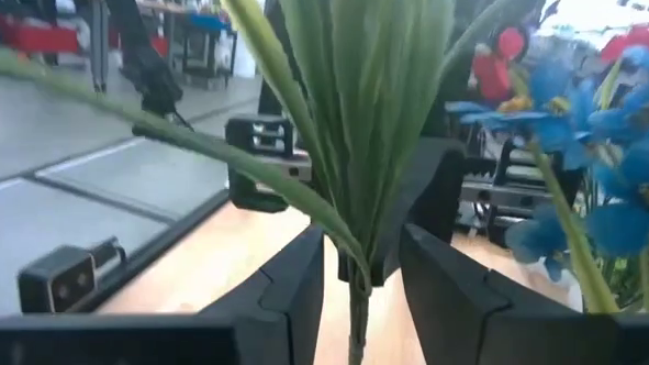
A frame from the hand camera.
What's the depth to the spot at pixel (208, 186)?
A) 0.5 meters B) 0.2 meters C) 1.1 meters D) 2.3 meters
D
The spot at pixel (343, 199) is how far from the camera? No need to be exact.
0.1 meters
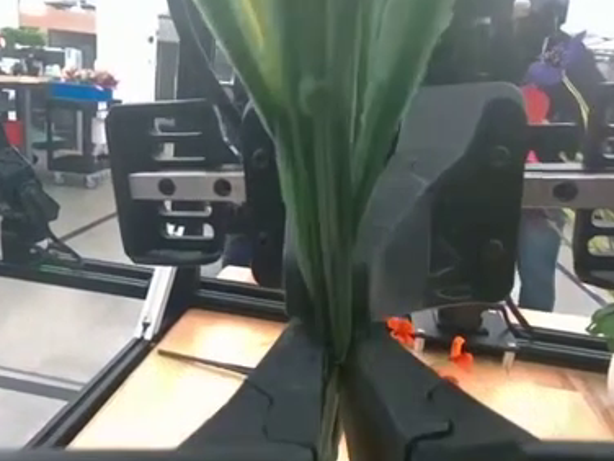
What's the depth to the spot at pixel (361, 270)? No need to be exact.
0.1 meters
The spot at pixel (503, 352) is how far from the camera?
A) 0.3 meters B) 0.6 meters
B
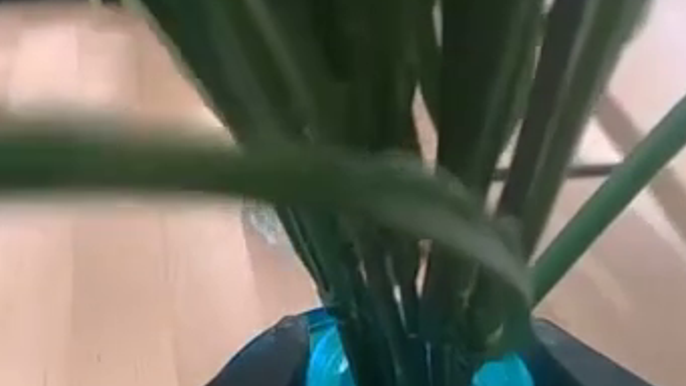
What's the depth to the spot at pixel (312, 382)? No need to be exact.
0.1 meters
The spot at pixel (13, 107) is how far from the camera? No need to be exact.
0.5 meters
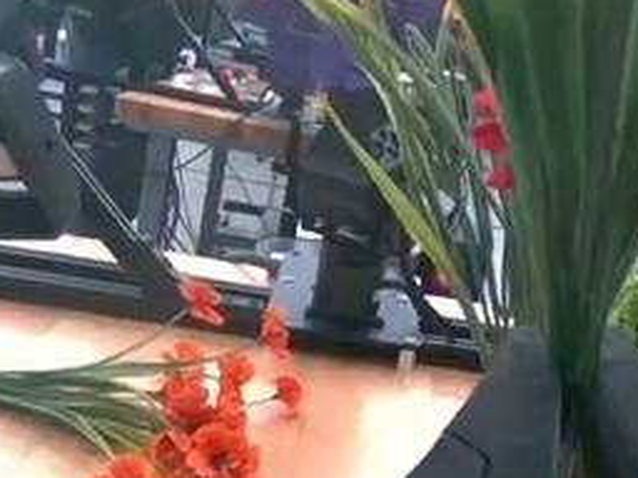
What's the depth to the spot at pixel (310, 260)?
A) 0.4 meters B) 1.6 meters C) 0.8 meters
C
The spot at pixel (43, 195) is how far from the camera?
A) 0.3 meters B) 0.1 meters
A
